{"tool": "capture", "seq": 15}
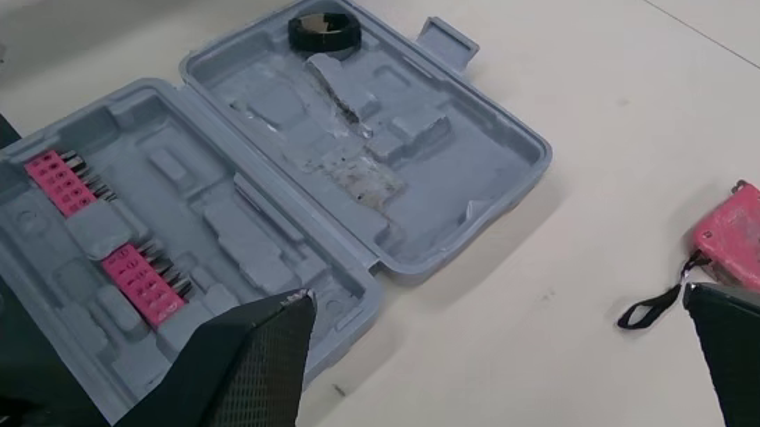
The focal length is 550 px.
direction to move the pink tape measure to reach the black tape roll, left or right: left
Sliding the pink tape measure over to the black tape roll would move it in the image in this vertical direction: up.
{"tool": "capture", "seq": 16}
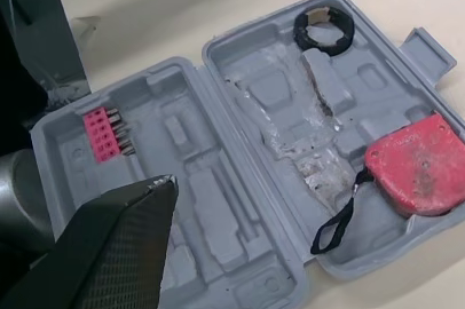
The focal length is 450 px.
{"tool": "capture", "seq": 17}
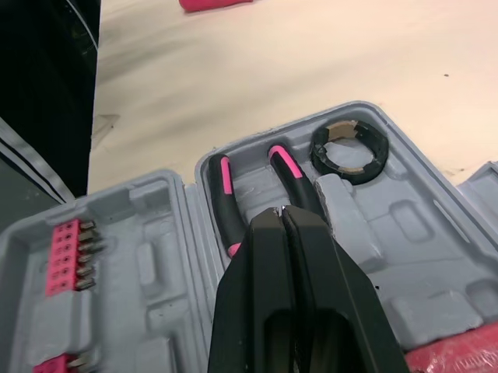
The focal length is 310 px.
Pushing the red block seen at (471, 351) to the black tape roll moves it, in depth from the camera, farther
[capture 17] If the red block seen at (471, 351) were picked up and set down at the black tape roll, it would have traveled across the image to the left.
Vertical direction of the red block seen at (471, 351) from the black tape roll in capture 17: down
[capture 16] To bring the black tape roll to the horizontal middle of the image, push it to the left.
